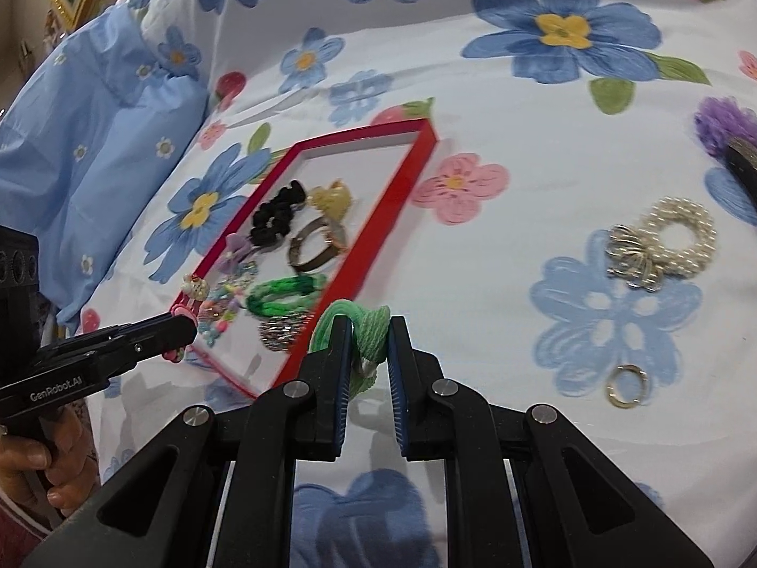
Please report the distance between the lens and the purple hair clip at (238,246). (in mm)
330
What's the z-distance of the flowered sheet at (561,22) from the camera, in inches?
12.1
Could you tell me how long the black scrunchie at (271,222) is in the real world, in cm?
7.9
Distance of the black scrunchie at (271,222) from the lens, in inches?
14.0
